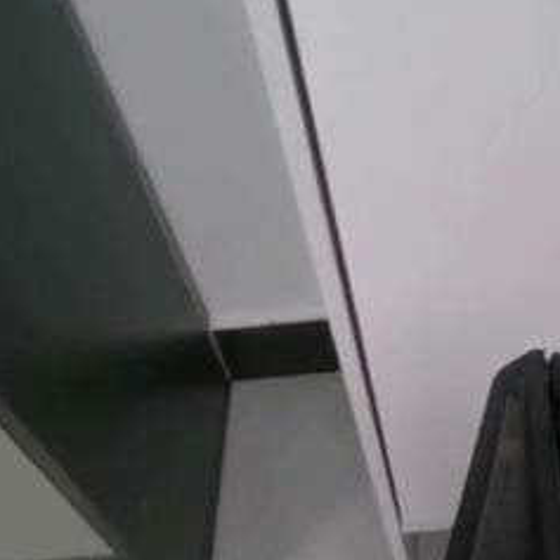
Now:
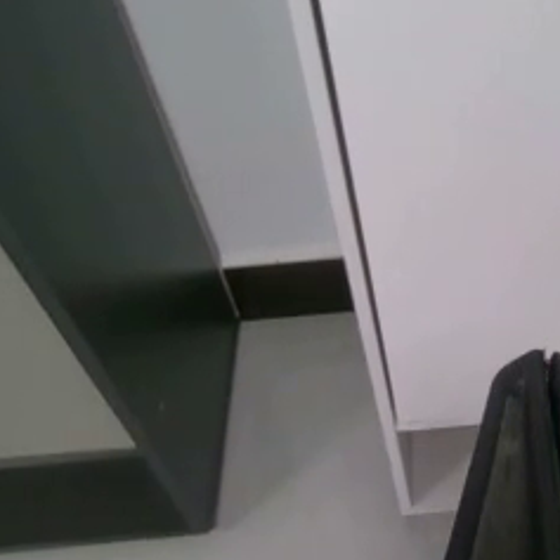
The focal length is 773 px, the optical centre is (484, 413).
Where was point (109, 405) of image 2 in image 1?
[81, 514]
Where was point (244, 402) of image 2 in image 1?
[235, 474]
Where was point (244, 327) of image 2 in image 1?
[236, 388]
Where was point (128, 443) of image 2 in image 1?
[105, 550]
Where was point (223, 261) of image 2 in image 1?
[212, 321]
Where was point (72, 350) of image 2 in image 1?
[36, 465]
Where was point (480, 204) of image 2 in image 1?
[500, 313]
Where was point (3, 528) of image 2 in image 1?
out of view
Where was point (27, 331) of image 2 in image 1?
out of view
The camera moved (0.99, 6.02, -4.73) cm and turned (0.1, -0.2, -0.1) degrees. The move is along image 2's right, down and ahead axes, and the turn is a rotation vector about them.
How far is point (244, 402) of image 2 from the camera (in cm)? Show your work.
Same point in image 1: (235, 474)
Lens distortion: small
Without the rotation = (235, 474) rotated by (-0.1, 0.2, 0.1) degrees = (238, 475)
Shift in y = 475 − 402 = 73 px
Pixels from centre = 475 − 413 = 62 px
Depth = (focal length × move down − pixels from centre × move ahead) / shift = (773 × 6.02 − 62 × (-4.73)) / 73 = (4653.46 − (-293.26)) / 73 = 4946.72 / 73 = 67.8 cm
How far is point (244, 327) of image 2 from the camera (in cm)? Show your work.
Same point in image 1: (236, 388)
Lens distortion: small
Without the rotation = (236, 388) rotated by (-0.1, 0.2, 0.1) degrees = (239, 389)
Shift in y = 389 − 327 = 62 px
Pixels from centre = 389 − 413 = -24 px
Depth = (focal length × move down − pixels from centre × move ahead) / shift = (773 × 6.02 − (-24) × (-4.73)) / 62 = (4653.46 − 113.52) / 62 = 4539.94 / 62 = 73.2 cm
